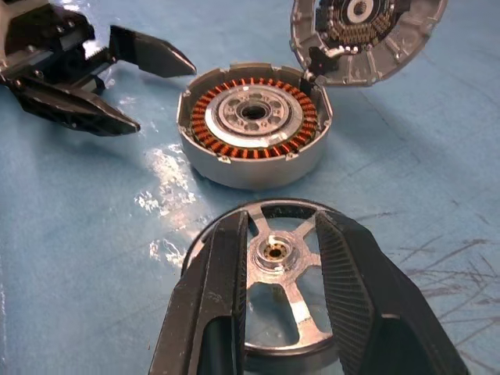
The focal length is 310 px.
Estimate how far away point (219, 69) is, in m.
0.215
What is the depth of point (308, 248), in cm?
13.2
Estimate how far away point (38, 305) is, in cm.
15.4
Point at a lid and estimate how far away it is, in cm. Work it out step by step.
Location: (348, 42)
Edges: (291, 42), (426, 42)
Size in the image = 426 − 291 = 135 px
Real size ≈ 8.2 cm
Depth = focal length × real size ÷ size in the image = 310 × 8.2 ÷ 135 = 18.8 cm
